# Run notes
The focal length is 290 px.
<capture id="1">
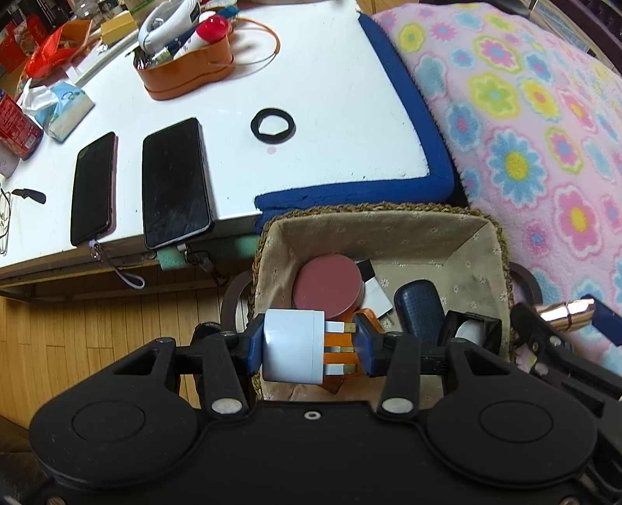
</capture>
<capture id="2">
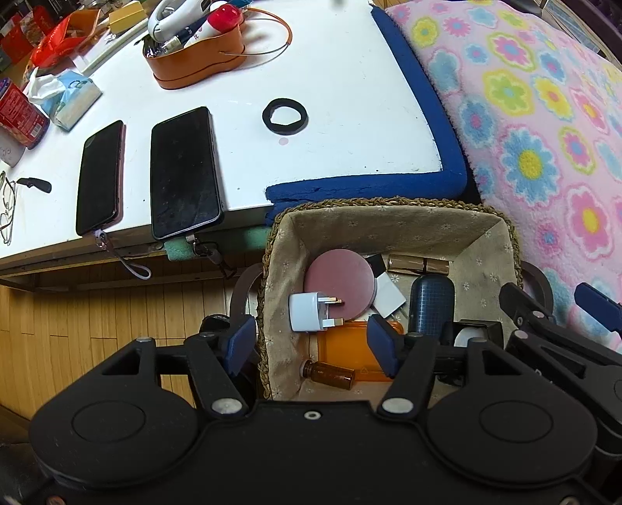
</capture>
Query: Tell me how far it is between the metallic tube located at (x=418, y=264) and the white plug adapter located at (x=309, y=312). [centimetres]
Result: ~13.1 cm
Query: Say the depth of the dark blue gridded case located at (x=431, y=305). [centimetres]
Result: ~27.8 cm
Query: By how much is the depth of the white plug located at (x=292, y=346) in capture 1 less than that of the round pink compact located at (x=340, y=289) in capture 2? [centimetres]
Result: 16.4 cm
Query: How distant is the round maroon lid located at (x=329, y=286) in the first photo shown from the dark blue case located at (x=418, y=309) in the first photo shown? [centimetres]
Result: ~9.7 cm
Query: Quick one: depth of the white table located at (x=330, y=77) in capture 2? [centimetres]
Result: ~31.8 cm
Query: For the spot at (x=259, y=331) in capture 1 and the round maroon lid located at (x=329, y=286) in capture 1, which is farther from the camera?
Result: The round maroon lid located at (x=329, y=286) in capture 1
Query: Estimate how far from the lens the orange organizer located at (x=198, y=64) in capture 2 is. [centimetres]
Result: ~29.8 cm
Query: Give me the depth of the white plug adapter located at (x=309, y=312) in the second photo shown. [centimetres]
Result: ~25.5 cm
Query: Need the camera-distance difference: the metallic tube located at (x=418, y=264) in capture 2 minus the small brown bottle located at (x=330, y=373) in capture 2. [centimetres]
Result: ~4.4 cm
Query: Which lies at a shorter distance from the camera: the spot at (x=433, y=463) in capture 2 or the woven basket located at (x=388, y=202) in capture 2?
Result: The spot at (x=433, y=463) in capture 2
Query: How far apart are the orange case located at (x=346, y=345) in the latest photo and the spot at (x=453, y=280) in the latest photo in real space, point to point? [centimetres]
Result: ~14.7 cm
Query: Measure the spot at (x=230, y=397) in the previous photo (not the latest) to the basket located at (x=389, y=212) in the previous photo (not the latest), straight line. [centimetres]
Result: ~21.7 cm
